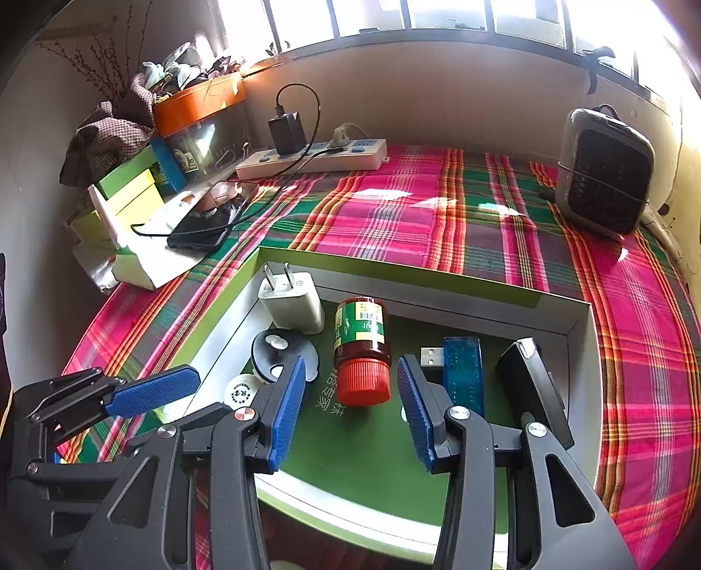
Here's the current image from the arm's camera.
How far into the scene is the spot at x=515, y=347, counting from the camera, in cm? 11.9 centimeters
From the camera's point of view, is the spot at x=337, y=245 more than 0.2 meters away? Yes
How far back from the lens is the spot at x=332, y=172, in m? 0.362 meters
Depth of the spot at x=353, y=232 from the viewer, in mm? 251 millimeters
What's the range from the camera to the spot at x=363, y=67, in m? 0.356 meters
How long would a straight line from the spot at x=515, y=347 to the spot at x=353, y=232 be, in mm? 177 millimeters
